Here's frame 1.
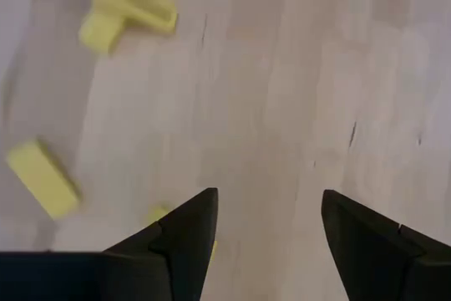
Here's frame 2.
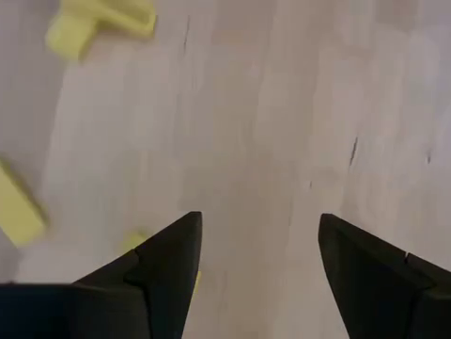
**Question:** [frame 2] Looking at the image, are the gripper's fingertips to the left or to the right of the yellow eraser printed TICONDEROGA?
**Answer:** right

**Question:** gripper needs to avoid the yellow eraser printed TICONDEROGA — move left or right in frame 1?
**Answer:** right

